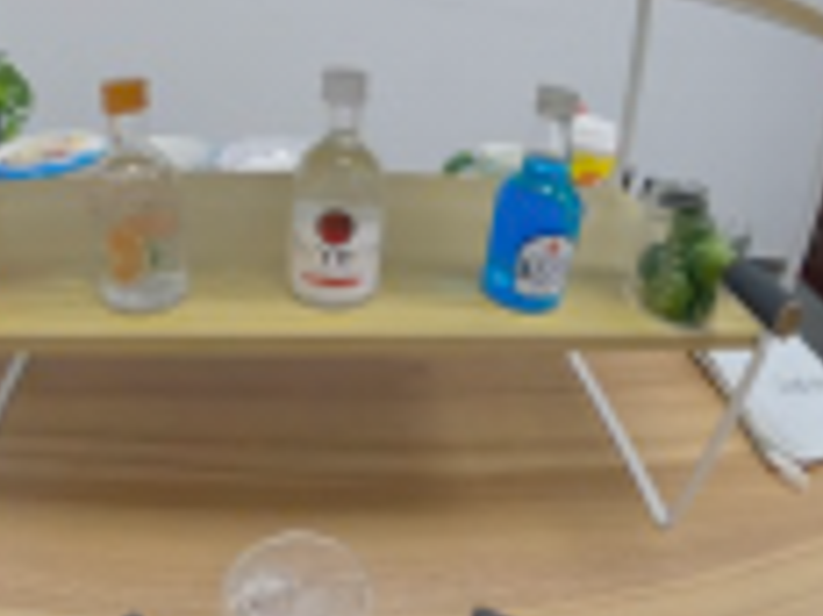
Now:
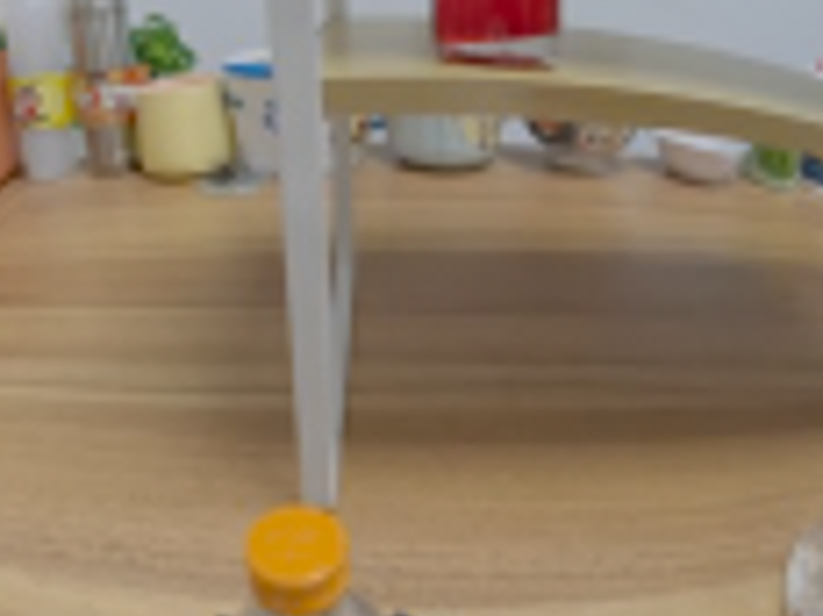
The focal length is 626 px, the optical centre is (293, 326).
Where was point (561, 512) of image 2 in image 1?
[76, 553]
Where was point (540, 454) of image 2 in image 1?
[82, 511]
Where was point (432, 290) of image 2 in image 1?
[78, 373]
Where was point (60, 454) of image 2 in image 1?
out of view
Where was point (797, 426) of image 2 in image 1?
[322, 504]
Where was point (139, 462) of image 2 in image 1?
out of view
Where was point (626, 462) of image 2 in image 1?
[140, 522]
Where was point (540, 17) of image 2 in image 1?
out of view
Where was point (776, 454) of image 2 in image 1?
[279, 528]
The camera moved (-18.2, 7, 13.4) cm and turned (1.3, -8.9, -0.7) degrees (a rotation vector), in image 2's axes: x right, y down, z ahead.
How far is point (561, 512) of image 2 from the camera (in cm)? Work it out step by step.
Match in image 1: (76, 553)
Lens distortion: too large to triangulate
Depth by eye ≈ 22.2 cm
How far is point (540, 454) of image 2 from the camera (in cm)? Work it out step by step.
Match in image 1: (82, 511)
Lens distortion: too large to triangulate
Depth by eye ≈ 25.0 cm
